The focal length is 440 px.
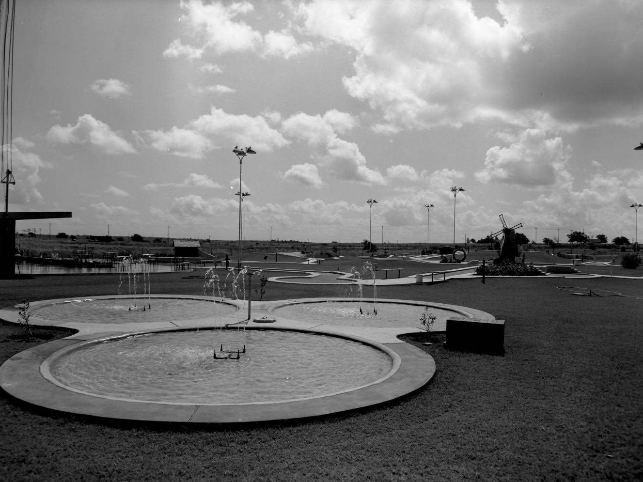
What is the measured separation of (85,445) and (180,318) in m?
9.49

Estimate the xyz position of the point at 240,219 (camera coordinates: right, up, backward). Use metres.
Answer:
(-6.54, 1.74, -35.28)

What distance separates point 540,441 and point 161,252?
75319mm

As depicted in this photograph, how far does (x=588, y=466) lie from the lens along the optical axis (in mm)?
5132

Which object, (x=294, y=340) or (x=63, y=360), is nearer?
(x=63, y=360)

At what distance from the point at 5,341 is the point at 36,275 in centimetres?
2152

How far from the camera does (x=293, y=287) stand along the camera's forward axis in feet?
82.3

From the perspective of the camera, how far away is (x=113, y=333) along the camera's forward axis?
11.6 m

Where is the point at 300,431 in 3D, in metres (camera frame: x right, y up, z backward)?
(-0.29, -2.56, -5.89)

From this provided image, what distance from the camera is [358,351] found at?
10.7 metres

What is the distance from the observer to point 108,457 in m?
5.15

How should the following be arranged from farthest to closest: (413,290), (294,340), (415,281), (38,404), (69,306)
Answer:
(415,281) > (413,290) > (69,306) > (294,340) > (38,404)

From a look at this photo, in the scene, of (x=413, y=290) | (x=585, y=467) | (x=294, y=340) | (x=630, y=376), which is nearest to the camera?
(x=585, y=467)

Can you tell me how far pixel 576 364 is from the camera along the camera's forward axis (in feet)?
30.7

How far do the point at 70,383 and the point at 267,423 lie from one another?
4334 millimetres

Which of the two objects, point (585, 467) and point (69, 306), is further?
point (69, 306)

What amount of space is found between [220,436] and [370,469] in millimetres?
2002

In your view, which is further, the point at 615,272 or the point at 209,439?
the point at 615,272

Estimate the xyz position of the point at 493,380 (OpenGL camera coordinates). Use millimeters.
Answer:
(3216, -2613, -8234)

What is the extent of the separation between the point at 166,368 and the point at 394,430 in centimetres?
514

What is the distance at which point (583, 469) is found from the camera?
5.08m

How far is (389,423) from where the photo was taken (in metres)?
6.22

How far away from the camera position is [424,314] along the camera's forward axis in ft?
41.6
